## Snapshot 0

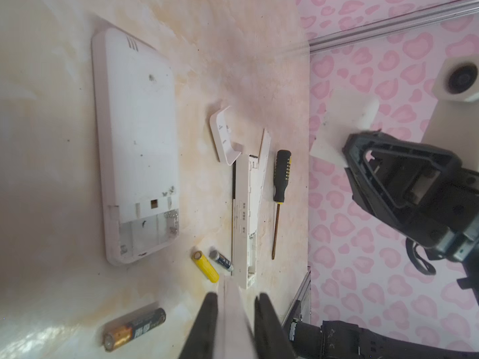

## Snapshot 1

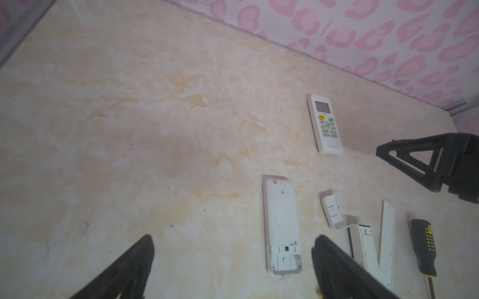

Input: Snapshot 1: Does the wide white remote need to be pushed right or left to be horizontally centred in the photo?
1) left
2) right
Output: 1
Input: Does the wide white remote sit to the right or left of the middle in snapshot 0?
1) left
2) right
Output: 1
